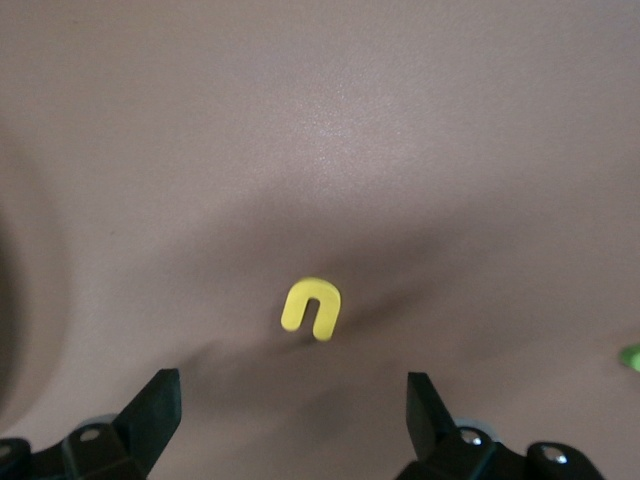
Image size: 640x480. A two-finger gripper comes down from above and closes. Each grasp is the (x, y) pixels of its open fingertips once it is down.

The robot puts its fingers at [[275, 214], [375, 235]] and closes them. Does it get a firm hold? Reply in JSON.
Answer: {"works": false, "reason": "misses"}

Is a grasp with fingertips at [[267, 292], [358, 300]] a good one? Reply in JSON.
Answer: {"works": true}

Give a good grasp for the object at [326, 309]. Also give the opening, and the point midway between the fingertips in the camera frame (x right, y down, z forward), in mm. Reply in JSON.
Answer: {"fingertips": [[263, 297], [361, 313]], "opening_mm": 44, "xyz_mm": [-4, 28, 172]}

